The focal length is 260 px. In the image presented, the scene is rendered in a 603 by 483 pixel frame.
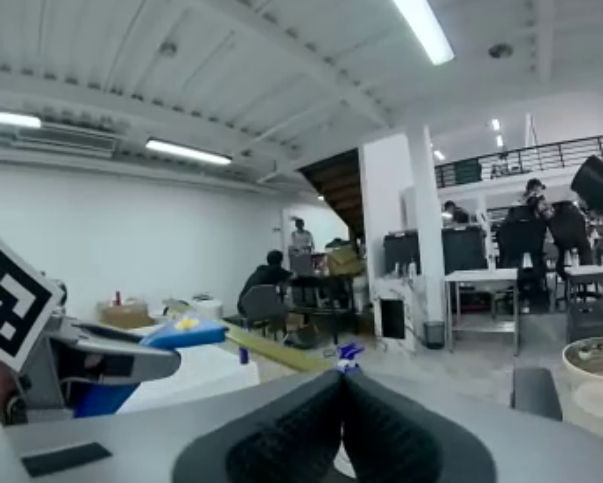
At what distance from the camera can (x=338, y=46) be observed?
2.15 m

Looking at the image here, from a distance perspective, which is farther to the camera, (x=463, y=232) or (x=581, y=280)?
(x=463, y=232)

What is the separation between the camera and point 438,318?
284.1cm

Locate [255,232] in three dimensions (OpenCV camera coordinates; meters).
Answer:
(-0.979, -0.185, 5.697)

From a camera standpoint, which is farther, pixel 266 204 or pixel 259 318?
pixel 266 204

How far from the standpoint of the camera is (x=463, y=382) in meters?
1.89

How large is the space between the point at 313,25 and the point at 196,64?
120.8 cm

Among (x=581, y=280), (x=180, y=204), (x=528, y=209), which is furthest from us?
(x=180, y=204)

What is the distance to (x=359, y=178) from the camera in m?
4.58

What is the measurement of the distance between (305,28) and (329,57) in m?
0.45

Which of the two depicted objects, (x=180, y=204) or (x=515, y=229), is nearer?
(x=515, y=229)

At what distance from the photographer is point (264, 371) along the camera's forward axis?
271.1cm

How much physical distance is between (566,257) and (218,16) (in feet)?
13.13

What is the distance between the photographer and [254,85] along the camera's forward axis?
8.947ft

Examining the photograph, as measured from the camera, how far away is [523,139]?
19.433 ft

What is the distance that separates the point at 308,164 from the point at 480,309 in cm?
361.7

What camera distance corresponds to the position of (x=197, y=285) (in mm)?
4776

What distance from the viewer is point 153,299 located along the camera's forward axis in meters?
4.20

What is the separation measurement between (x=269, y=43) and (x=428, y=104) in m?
2.20

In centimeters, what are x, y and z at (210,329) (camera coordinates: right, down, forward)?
(-9.3, 8.8, 25.9)

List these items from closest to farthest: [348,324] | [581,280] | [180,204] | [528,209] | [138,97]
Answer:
[581,280] → [528,209] → [138,97] → [348,324] → [180,204]

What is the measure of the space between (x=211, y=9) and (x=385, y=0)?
131.0cm

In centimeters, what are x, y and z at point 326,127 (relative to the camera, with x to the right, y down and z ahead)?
(34.0, -172.2, 379.6)
